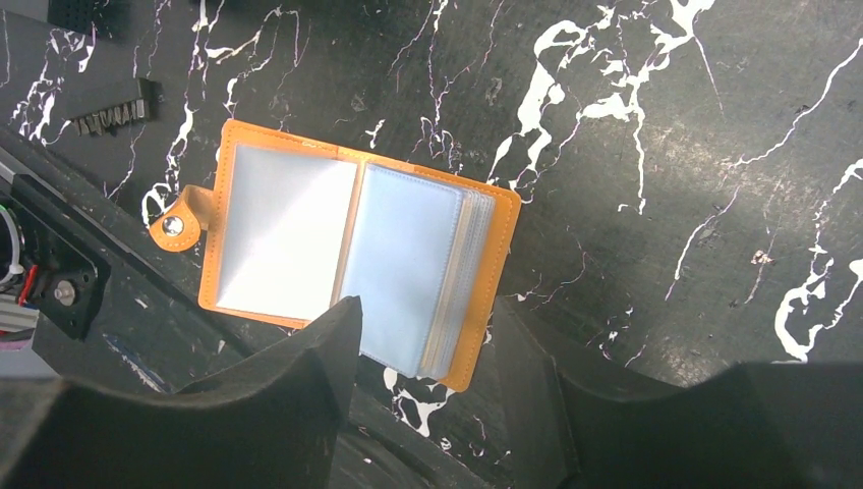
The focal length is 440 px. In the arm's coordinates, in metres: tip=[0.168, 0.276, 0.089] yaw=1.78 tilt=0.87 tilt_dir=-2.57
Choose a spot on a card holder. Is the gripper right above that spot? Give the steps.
Card holder: at (202, 208)
Where the gripper would land: (478, 280)
Gap right in the image: about -0.127 m
Gap up in the image: about 0.034 m
Image right, in the arm's axes = (cos(yaw), sin(yaw)) = (cos(1.78), sin(1.78)) = (-0.208, 0.978)
Image up, in the arm's axes = (-sin(yaw), cos(yaw)) = (-0.978, -0.208)
Move = gap right * image right + gap up * image up = -0.127 * (-0.208, 0.978) + 0.034 * (-0.978, -0.208) = (-0.007, -0.131) m
New position = tip + move = (0.168, 0.276) + (-0.007, -0.131) = (0.161, 0.145) m
Distance to move = sqrt((-0.007)^2 + (-0.131)^2) = 0.131 m
Lined up (within 0.02 m)? 0.131 >= 0.02, so no
